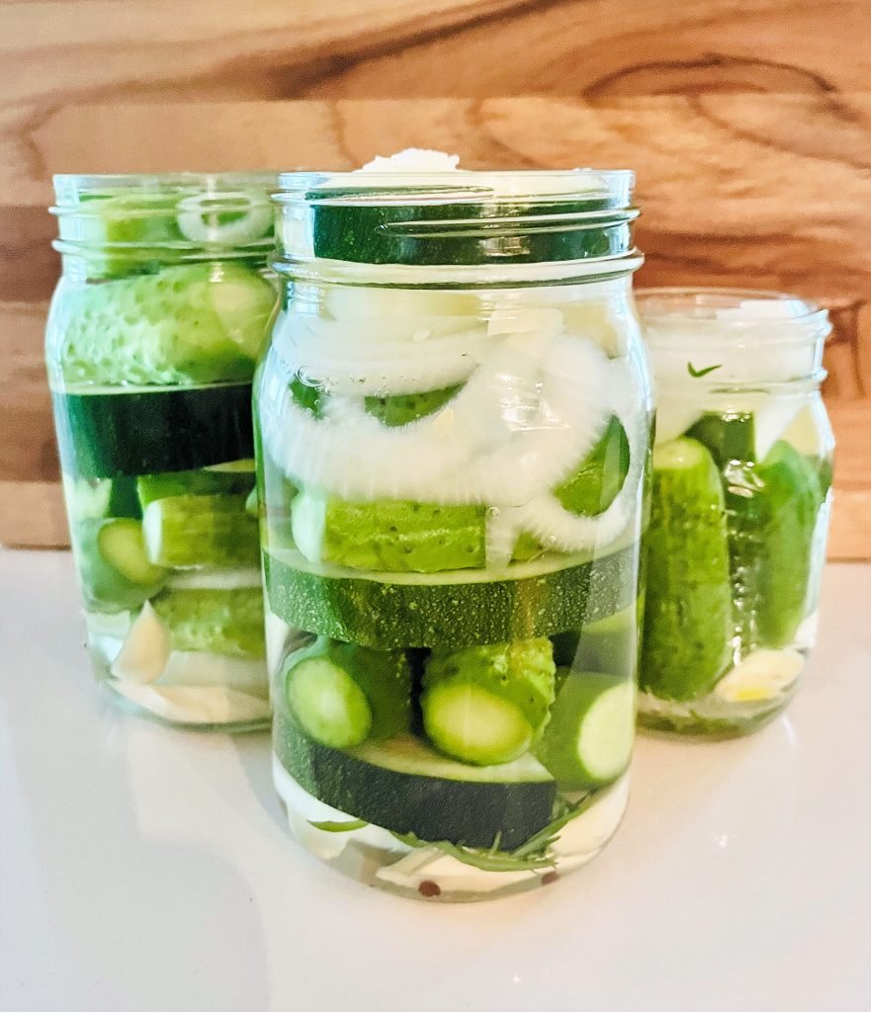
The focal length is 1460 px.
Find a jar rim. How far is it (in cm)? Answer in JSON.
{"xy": [452, 186], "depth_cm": 33.2}
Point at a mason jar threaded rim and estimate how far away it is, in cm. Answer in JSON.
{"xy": [455, 226], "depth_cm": 33.1}
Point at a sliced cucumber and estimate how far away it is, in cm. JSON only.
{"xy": [446, 600], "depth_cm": 34.8}
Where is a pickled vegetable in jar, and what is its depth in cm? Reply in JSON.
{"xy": [452, 524], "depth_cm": 34.4}
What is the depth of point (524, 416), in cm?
34.6
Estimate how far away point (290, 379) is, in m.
0.36
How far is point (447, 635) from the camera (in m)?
0.35
